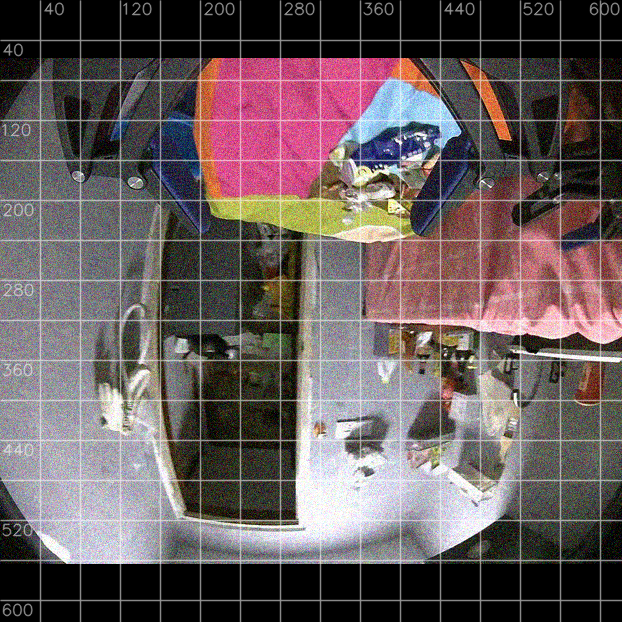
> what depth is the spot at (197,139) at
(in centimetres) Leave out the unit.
25.0
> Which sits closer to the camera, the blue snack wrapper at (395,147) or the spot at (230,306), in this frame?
blue snack wrapper at (395,147)
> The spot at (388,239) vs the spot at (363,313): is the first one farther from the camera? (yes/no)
no
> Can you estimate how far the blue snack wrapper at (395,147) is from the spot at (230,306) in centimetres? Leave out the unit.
119.4
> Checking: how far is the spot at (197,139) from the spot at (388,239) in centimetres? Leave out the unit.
47.9
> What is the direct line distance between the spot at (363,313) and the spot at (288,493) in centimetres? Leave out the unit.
147.2
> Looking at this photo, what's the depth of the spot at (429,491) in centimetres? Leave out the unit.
99.2
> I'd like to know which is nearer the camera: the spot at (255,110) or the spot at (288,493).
spot at (255,110)
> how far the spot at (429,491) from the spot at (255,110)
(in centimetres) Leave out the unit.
175.6
